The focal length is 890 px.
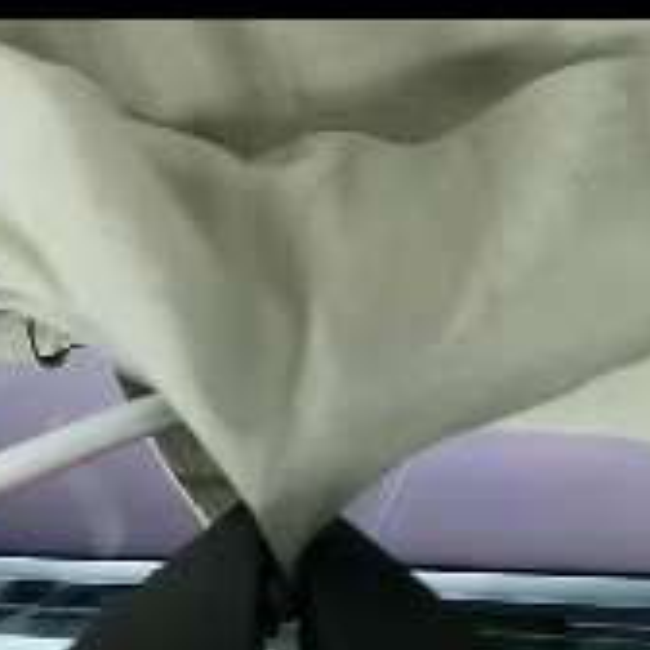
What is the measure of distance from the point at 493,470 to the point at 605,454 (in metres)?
0.04

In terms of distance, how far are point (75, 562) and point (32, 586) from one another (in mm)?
31

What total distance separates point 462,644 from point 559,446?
235mm

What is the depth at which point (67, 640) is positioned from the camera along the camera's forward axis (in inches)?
16.75

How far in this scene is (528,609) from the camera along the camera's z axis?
354 millimetres

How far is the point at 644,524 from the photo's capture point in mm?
330

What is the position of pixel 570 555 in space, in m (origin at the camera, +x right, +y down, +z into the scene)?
(0.094, 0.088, 0.342)

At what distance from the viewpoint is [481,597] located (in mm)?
358

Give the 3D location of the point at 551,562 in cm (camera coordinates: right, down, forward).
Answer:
(8.8, 9.2, 34.5)

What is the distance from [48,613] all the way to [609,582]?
0.26 meters

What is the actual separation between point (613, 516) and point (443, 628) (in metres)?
0.24

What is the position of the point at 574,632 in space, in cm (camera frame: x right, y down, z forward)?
(9.8, 12.2, 35.1)

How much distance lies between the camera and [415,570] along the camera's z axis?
36.3 centimetres

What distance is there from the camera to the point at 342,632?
0.11 meters

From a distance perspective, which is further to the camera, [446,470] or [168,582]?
[446,470]

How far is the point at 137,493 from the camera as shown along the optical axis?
1.279ft

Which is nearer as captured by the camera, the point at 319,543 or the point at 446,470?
the point at 319,543

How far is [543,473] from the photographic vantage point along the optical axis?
33.5cm

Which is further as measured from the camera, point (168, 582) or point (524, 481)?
point (524, 481)

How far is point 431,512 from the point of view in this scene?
0.35m
